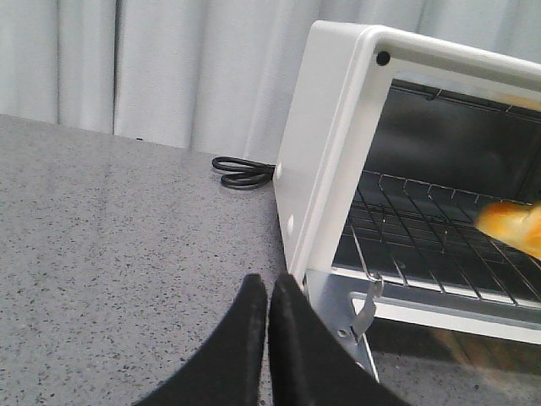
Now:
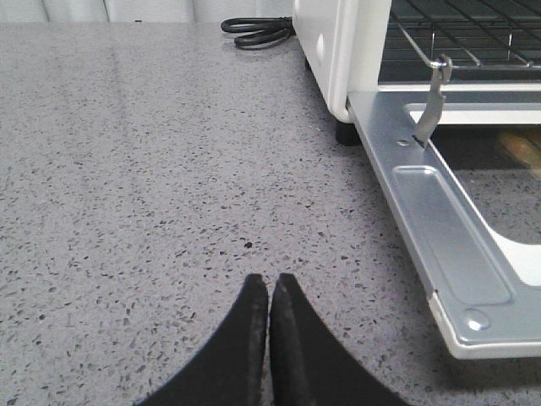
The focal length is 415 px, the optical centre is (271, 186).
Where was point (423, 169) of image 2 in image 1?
hidden
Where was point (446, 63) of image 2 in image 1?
[380, 279]
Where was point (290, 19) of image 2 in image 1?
[272, 169]
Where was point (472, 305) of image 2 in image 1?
out of view
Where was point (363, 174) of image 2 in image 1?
hidden
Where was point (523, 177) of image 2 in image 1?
[439, 369]
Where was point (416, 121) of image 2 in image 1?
[356, 311]
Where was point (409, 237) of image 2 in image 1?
out of view
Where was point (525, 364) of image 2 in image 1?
out of view
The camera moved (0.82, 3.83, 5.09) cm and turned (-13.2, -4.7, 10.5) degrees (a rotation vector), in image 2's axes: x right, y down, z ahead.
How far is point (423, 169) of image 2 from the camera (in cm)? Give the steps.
Match in image 1: hidden, so can't triangulate
Depth by eye ≈ 18.5 cm
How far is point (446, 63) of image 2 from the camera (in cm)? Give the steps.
Match in image 1: (380, 279)
Lens distortion: small
Without the rotation = (380, 279) rotated by (13.2, 4.7, -10.5) degrees = (421, 159)
Disparity in y = 159 − 63 = 96 px
Pixels from centre = 159 − 186 = -27 px
Depth = (focal length × move down − pixels from centre × move ahead) ÷ disparity = (415 × 3.83 − (-27) × 5.09) ÷ 96 = (1589.45 − (-137.43)) ÷ 96 = 1726.88 ÷ 96 = 18.0 cm
